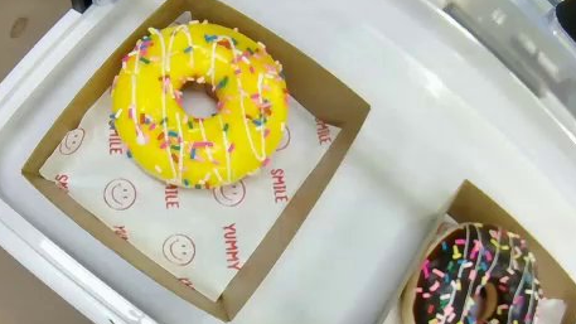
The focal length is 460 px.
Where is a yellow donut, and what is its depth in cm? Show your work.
Position in the image: (187, 151)
Edge pixels: (112, 104), (286, 104)
Size in the image = 286 - 112 = 174 px
Real size ≈ 8.9 cm
Depth = focal length * real size / size in the image = 460 * 8.9 / 174 = 23.5 cm
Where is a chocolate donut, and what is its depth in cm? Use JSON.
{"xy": [472, 296], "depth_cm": 22.0}
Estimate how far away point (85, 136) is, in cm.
23.4
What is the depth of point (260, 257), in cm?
23.4
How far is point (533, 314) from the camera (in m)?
0.226
